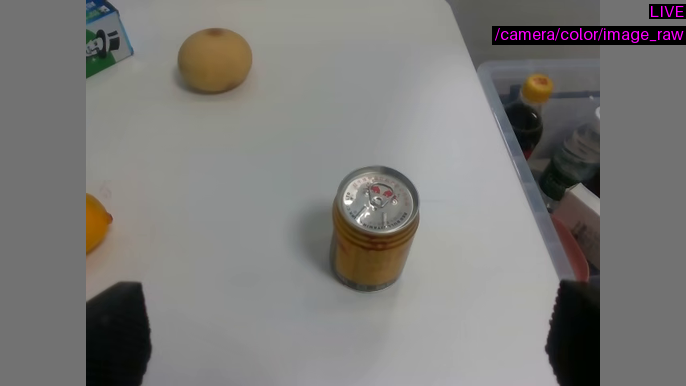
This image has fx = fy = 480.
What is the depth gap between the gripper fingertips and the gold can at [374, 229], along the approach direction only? Roughly 202 mm
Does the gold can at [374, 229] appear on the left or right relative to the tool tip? Right
